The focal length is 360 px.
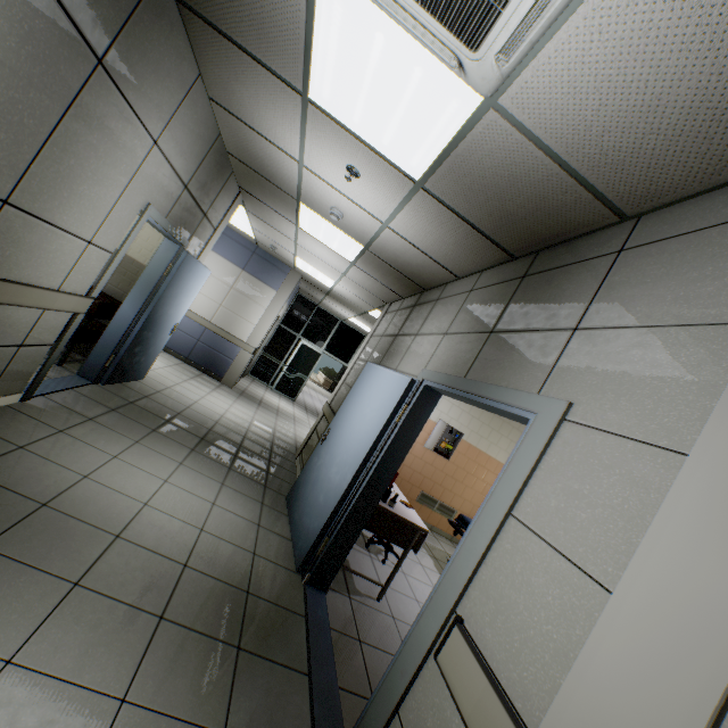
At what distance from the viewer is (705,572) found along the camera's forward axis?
0.93m

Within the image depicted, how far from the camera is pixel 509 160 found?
207 cm

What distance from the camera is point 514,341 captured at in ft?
7.72

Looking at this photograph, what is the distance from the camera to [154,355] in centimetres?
559

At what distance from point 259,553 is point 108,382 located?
3.18 meters

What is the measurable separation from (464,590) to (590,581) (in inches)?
23.1

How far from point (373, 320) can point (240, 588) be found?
7.24 m

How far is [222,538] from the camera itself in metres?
3.15

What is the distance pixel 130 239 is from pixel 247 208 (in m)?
3.07

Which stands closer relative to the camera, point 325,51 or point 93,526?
point 325,51

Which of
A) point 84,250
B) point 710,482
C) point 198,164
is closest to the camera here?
point 710,482

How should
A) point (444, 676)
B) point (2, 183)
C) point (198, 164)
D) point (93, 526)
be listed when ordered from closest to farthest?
point (444, 676) → point (2, 183) → point (93, 526) → point (198, 164)

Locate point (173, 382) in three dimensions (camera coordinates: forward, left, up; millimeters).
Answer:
(6621, 3466, -341)

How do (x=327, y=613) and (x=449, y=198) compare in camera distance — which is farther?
(x=327, y=613)

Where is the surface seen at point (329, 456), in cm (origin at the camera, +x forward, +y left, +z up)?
(407, 39, -104)

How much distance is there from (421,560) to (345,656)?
116 inches

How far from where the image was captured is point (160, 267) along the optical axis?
464cm

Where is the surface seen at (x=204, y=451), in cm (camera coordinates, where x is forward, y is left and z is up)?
(462, 203, -110)

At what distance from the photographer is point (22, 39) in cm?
173

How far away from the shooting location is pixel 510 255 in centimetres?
299

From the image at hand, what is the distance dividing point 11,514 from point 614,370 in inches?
133

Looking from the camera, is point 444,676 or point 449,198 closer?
point 444,676

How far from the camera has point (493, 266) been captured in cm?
333
